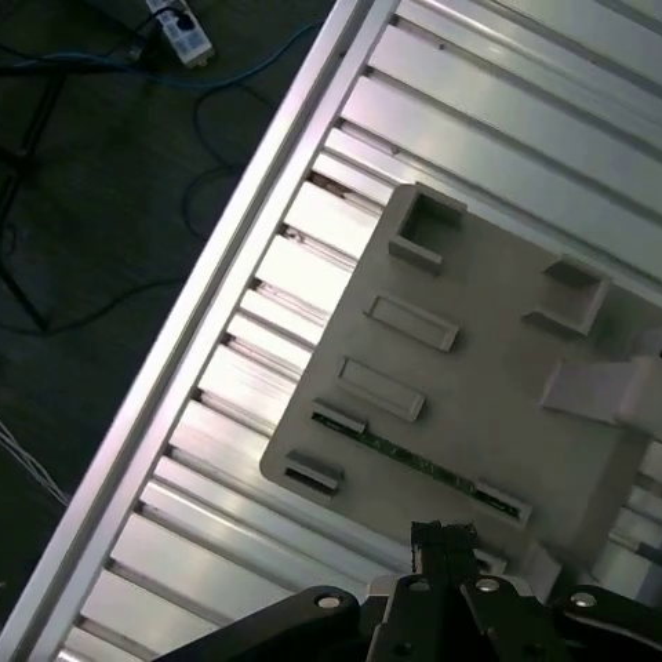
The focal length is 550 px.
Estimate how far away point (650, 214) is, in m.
0.362
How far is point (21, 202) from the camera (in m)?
1.174
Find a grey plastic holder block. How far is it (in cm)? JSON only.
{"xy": [388, 309], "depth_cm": 33.7}
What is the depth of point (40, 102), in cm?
114.2
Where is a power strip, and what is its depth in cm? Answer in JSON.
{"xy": [192, 44], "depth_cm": 117.2}
